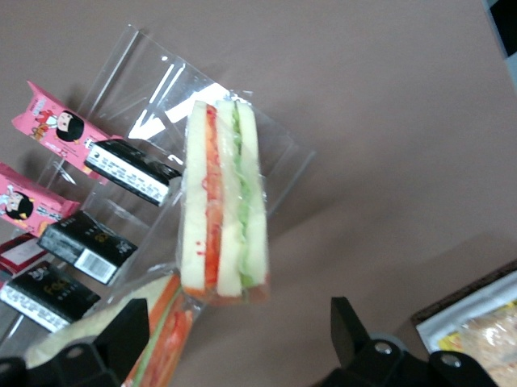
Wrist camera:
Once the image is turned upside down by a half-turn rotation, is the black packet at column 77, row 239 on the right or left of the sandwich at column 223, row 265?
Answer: right
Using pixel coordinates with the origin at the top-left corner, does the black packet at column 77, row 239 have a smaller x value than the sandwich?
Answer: yes
